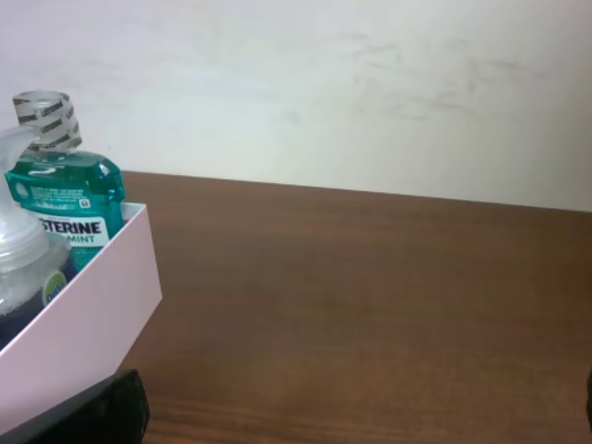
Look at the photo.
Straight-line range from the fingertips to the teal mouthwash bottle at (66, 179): 28.1 centimetres.
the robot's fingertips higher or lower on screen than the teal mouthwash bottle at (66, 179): Lower.
